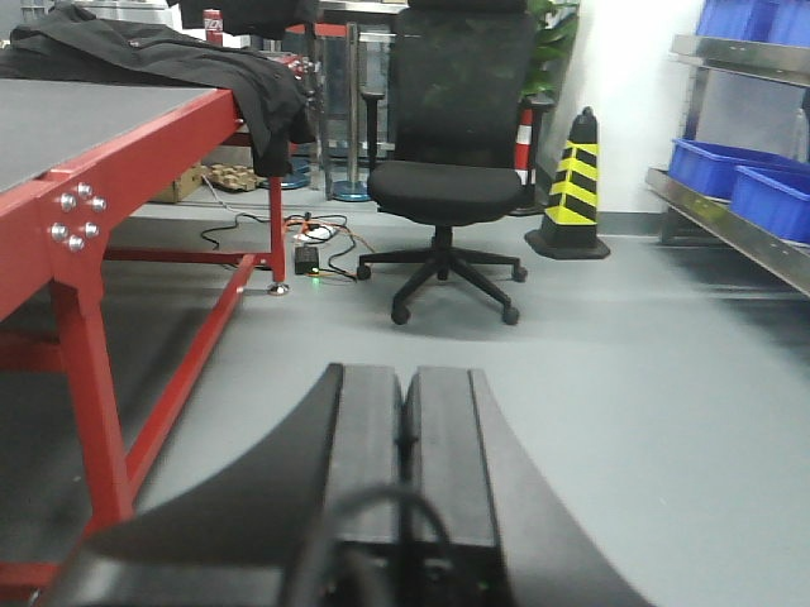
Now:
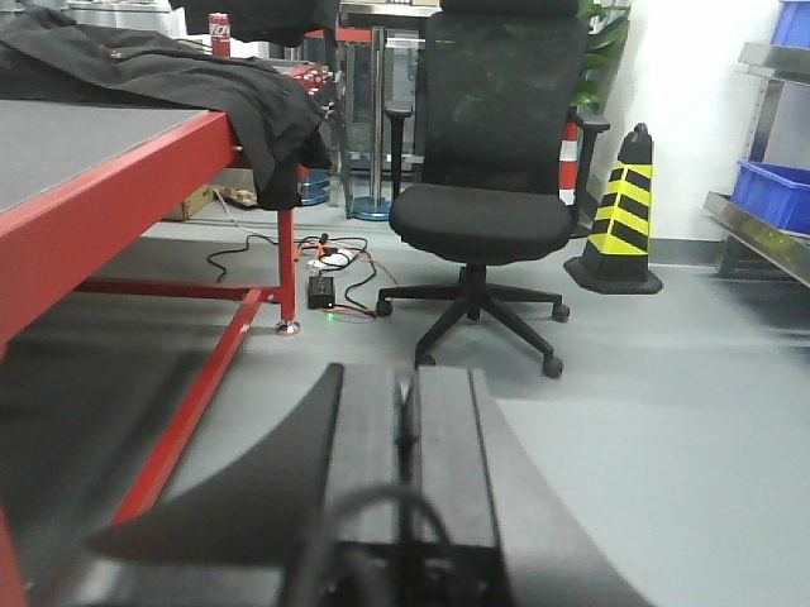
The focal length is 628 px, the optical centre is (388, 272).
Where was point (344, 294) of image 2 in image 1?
[328, 261]
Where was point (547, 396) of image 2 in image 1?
[505, 339]
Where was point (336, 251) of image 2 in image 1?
[318, 226]
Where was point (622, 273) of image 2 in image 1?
[574, 241]
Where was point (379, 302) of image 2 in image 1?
[359, 268]
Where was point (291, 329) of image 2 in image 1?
[281, 290]
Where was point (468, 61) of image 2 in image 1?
[434, 51]
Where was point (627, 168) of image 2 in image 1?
[576, 147]
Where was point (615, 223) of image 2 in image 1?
[567, 196]
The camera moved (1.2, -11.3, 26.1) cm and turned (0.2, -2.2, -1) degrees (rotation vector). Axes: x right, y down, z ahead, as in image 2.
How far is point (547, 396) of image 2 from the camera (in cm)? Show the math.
Match in image 1: (505, 339)
Lens distortion: small
Corrected for the turn = (505, 339) rotated by (-0.2, 2.2, 1) degrees = (529, 344)
Disparity in y = 344 - 396 = -52 px
Pixels from centre = 344 - 272 = 72 px
Depth = (focal length * move down - pixels from centre * move ahead) / disparity = (628 * (-11.3) - 72 * 26.1) / (-52) = (-7096.4 - 1879.2) / (-52) = -8975.6 / (-52) = 172.6 cm
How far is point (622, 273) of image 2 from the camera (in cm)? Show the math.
Match in image 1: (574, 241)
Lens distortion: small
Corrected for the turn = (574, 241) rotated by (-0.2, 2.2, 1) degrees = (601, 246)
Disparity in y = 246 - 273 = -27 px
Pixels from centre = 246 - 272 = -26 px
Depth = (focal length * move down - pixels from centre * move ahead) / disparity = (628 * (-11.3) - (-26) * 26.1) / (-27) = (-7096.4 - (-678.6)) / (-27) = -6417.8 / (-27) = 237.7 cm
